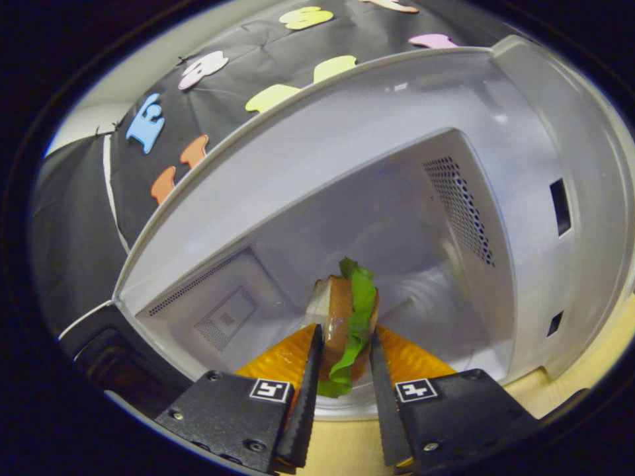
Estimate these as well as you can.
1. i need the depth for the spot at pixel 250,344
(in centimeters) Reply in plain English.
In this image, the depth of the spot at pixel 250,344 is roughly 27.3 centimeters.
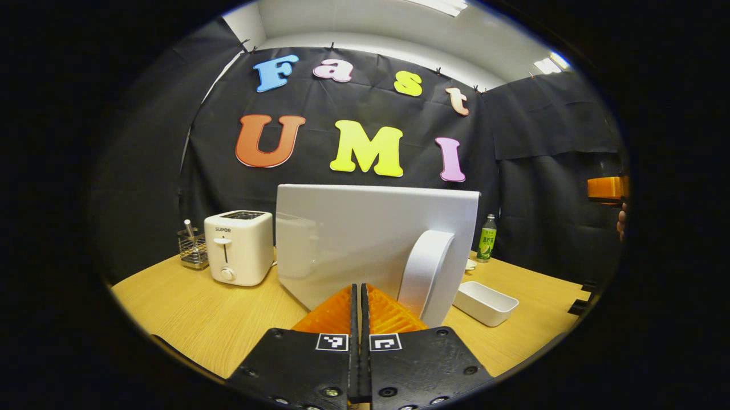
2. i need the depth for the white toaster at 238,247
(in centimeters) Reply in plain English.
In this image, the depth of the white toaster at 238,247 is roughly 27.6 centimeters.
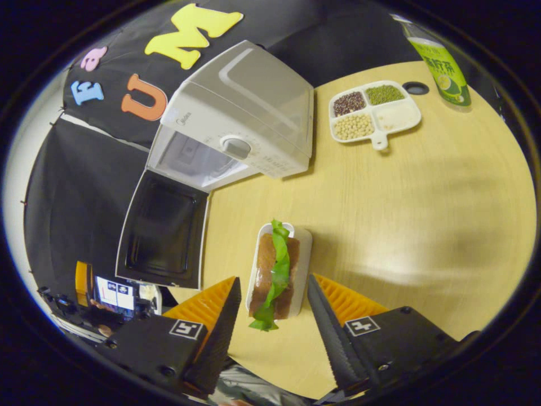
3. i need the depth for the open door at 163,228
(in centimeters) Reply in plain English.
In this image, the depth of the open door at 163,228 is roughly 46.5 centimeters.
